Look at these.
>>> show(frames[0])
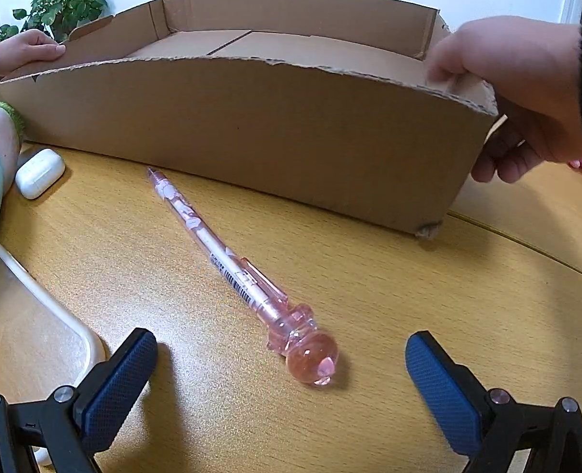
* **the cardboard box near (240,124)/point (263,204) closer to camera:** the cardboard box near (240,124)
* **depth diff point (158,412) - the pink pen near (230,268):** -32 millimeters
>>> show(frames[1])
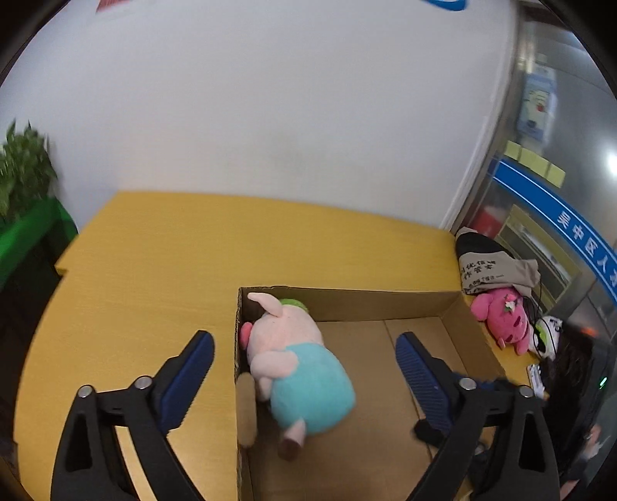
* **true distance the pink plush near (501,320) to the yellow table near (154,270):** 801 millimeters
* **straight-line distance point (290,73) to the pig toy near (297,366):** 680 millimeters
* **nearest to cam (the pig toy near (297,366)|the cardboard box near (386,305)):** the pig toy
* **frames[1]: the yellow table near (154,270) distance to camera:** 394 millimeters
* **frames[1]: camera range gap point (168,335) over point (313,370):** 89 millimeters
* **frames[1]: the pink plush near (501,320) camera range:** 433 millimeters
